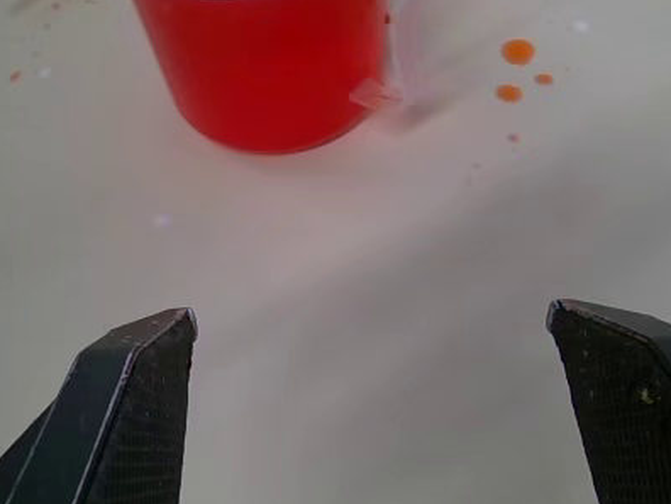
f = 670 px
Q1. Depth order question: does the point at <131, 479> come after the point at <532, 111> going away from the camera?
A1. nope

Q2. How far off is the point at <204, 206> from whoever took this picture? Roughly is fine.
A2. 23 cm from the camera.

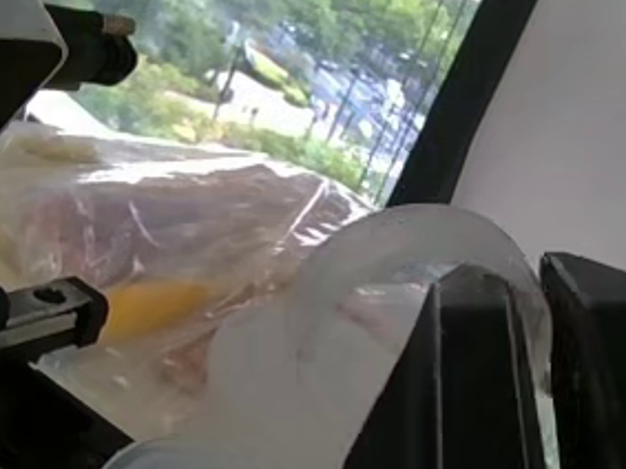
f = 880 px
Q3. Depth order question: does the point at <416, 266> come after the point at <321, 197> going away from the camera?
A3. nope

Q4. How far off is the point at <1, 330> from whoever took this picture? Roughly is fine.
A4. 16 cm from the camera.

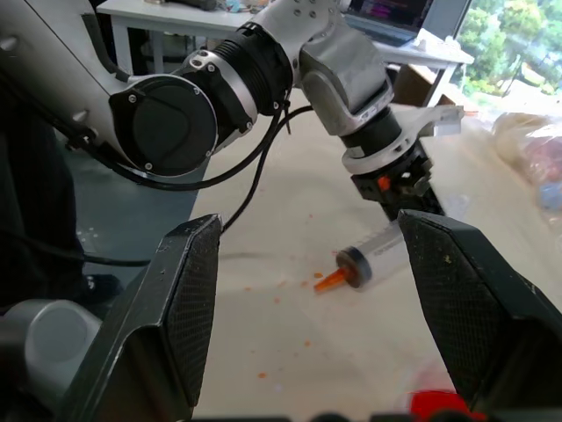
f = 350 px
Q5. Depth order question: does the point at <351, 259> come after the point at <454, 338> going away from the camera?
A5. yep

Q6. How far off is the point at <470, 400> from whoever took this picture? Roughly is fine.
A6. 7 cm from the camera.

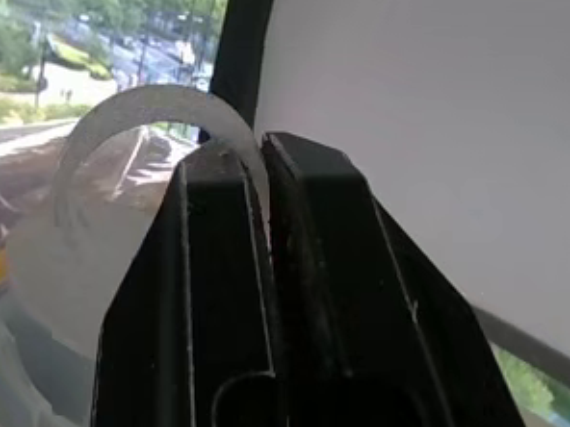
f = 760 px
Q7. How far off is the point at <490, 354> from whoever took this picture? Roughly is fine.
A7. 7 cm from the camera.

